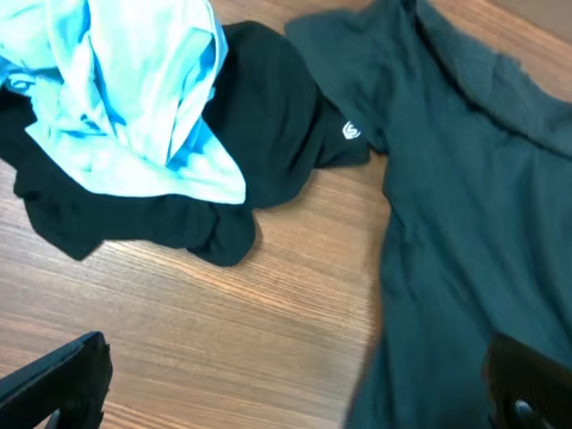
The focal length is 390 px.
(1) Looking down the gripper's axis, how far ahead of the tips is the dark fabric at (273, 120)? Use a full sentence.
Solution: The dark fabric at (273, 120) lies ahead of the gripper tips, along the gripper axis, by 26.5 centimeters.
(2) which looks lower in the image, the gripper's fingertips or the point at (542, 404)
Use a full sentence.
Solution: The point at (542, 404) is lower in the image.
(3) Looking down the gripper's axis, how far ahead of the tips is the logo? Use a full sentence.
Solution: The logo lies ahead of the gripper tips, along the gripper axis, by 29.3 centimeters.
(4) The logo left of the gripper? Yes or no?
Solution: no
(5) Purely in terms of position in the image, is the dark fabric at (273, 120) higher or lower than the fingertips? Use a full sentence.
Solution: The dark fabric at (273, 120) is higher in the image.
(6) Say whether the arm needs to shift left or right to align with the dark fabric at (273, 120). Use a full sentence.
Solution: The dark fabric at (273, 120) lies to the gripper's left.
